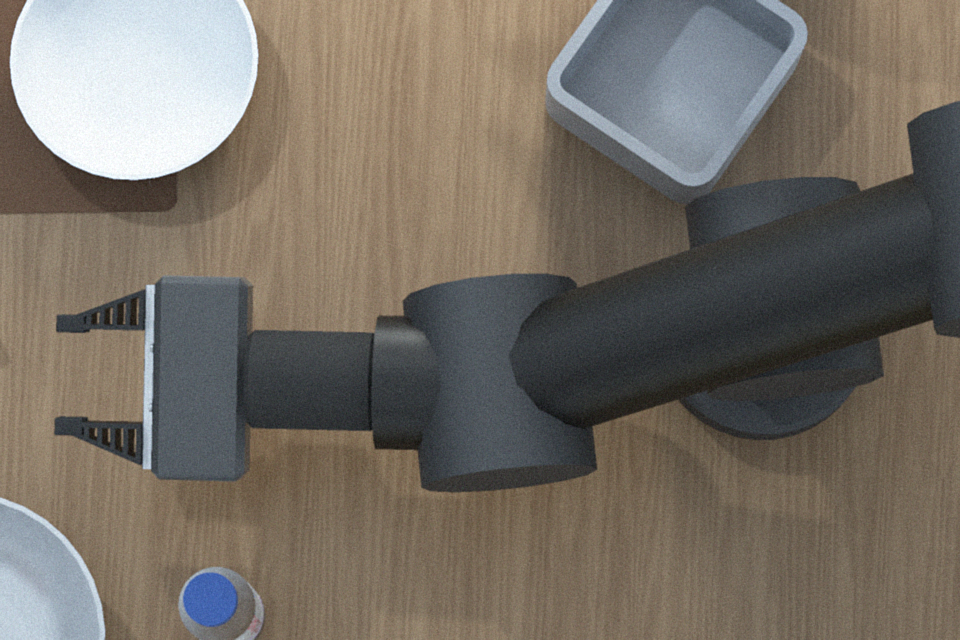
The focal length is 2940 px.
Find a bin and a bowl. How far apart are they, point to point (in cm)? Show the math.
Bin: at (674, 84), depth: about 183.8 cm
Bowl: at (133, 80), depth: about 183.8 cm
Offset in the image plane: about 33.8 cm
Depth offset = 183.8 - 183.8 = 0.0 cm
Distance = sqrt(offset in the image plane^2 + depth offset^2) = sqrt(33.8^2 + 0.0^2) = 33.8 cm
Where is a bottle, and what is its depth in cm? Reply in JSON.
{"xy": [221, 606], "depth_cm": 165.5}
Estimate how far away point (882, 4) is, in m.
1.850
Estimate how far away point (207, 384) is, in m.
1.669
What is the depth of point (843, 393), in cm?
177.2
